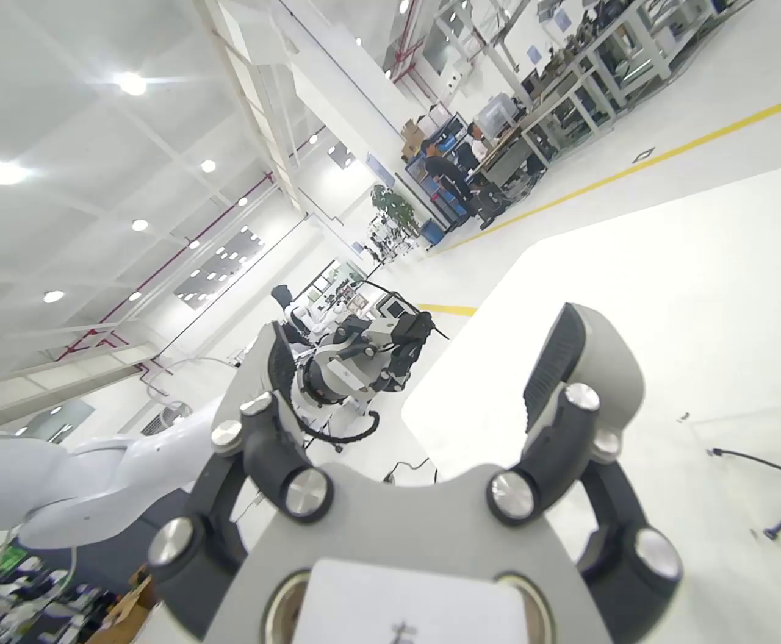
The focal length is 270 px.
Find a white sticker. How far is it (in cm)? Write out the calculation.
Location: (351, 602)
Opposite edges: (304, 601), (522, 601)
Span in pixels = 522 - 304 = 218 px
Actual span ≈ 3.5 cm
Depth = focal length · actual span / span in pixels = 270 · 3.5 / 218 = 4.3 cm
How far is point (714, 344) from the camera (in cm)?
27.3
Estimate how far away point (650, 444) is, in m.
0.254
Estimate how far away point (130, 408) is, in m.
5.050
